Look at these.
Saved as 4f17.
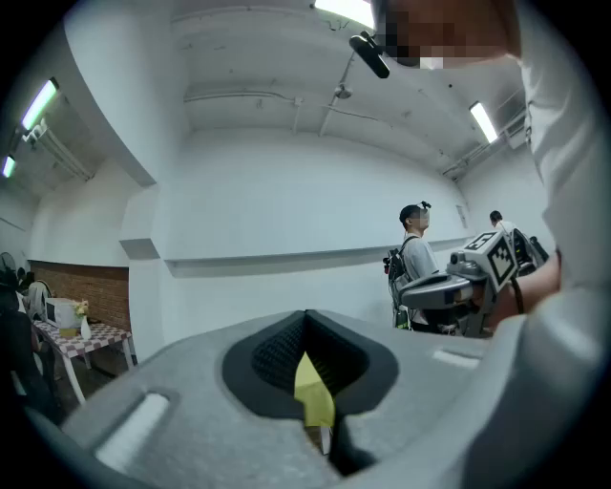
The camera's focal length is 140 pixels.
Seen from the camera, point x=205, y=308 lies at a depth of 105.7 cm.
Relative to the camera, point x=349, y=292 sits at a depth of 136.2 cm.
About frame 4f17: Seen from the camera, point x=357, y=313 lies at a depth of 131.9 cm.
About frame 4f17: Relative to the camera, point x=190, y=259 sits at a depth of 100.2 cm.
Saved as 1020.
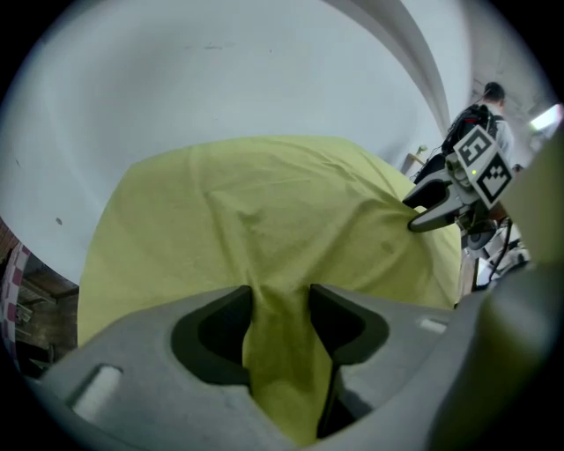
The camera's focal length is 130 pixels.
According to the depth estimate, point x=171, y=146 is 32.9 cm from the camera.
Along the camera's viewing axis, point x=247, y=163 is 24.6 cm out.
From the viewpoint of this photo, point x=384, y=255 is 14.4 cm away.
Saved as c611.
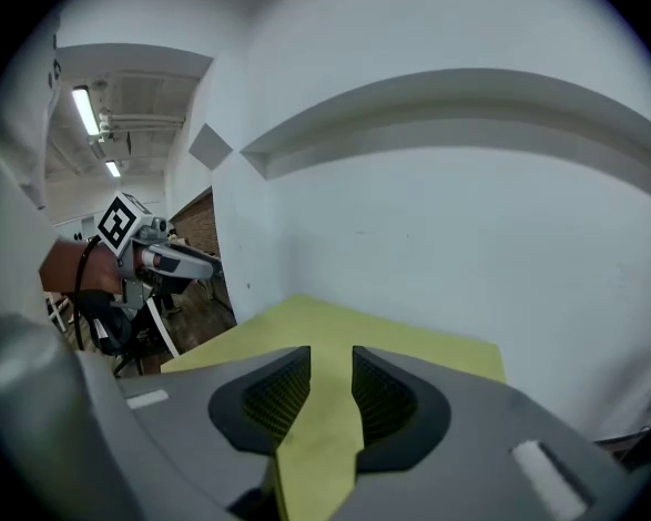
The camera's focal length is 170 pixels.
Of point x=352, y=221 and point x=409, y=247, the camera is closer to point x=409, y=247.
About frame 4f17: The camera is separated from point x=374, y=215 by 150.9 cm.
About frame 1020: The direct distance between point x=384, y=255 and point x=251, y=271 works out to 16.4 cm.
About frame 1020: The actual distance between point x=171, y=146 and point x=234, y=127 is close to 22.5 cm.
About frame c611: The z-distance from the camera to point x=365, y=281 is 64.6 cm.
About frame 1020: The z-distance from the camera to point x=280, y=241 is 13.9 cm.
